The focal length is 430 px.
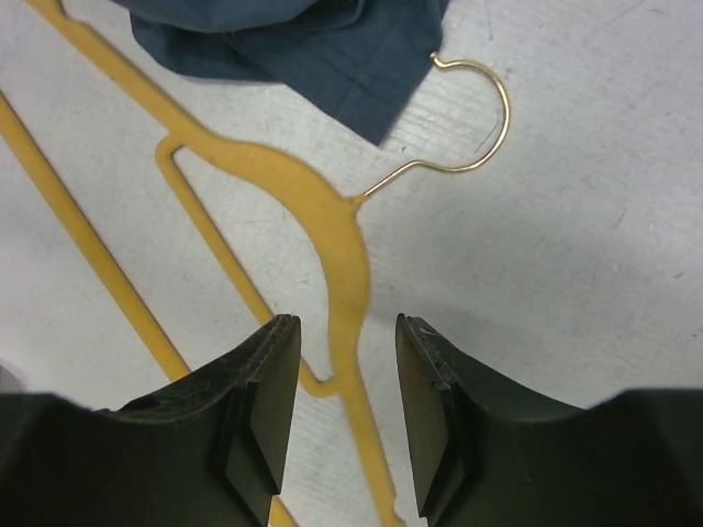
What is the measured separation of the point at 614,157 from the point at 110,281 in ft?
0.844

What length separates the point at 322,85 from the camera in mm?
190

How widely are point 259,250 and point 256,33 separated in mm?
99

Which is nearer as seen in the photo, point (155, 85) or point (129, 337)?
point (155, 85)

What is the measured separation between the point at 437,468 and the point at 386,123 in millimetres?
144

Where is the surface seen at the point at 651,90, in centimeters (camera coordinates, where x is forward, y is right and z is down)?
(17.5, 12.4, -7.0)

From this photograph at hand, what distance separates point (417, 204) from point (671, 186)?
0.107 m

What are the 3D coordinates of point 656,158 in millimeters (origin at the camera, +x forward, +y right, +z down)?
(180, 129, -44)

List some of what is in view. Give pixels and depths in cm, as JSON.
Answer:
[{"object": "navy cloth", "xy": [298, 37], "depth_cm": 18.4}, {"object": "gold hook", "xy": [506, 111], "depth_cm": 18.5}]

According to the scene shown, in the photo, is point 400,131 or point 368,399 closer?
point 400,131

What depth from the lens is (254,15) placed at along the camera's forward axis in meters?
0.162

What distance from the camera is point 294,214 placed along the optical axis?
0.211 meters

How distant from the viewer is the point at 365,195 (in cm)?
20.3

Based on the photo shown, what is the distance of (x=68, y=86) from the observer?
0.716ft

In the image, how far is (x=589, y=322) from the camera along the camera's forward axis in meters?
0.198

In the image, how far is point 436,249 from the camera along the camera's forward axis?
0.203 metres

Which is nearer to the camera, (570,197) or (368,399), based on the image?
(570,197)

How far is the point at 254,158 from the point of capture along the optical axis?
8.23 inches
